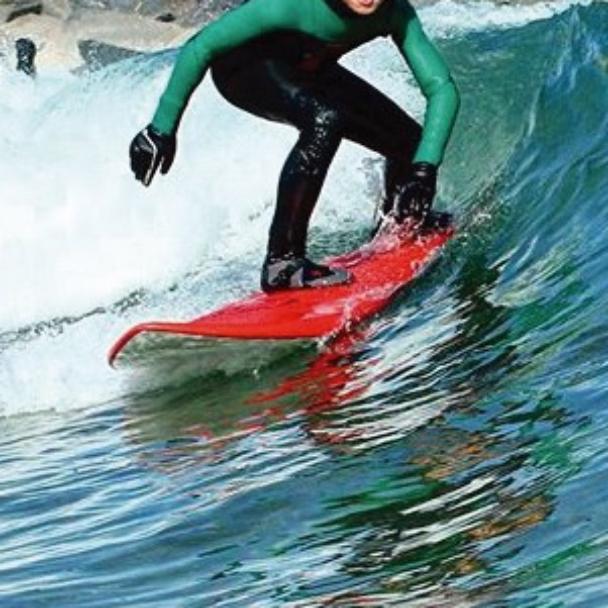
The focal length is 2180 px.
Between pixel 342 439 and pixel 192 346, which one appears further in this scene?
pixel 192 346

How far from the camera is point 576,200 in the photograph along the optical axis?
9.10 m

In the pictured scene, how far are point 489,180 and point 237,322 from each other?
2879 mm

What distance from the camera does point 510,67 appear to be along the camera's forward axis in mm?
11945

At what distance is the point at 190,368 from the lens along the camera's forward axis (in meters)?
7.65

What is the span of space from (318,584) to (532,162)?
542 cm

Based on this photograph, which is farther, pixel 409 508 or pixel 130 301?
pixel 130 301

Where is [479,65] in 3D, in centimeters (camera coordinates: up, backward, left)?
(135, -1231, -100)

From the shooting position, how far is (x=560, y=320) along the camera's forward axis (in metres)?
7.37

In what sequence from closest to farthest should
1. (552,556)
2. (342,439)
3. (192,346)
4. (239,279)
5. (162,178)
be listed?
(552,556)
(342,439)
(192,346)
(239,279)
(162,178)

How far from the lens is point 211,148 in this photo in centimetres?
1169

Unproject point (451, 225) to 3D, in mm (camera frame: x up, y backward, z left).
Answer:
(313, -8670, -587)

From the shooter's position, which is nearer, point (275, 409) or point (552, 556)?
point (552, 556)

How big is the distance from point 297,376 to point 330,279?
63cm

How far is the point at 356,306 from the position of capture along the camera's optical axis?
7932 mm

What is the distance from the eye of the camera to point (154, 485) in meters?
6.34

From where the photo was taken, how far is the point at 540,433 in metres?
5.94

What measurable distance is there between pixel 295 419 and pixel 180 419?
0.52 metres

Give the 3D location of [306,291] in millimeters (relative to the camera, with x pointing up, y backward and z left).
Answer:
(44, -7875, -7)

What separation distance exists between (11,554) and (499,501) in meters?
1.37

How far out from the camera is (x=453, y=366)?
717 cm

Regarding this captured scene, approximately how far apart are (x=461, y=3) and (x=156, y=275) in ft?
44.8

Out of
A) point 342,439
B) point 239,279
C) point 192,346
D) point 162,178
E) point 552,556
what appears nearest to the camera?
point 552,556
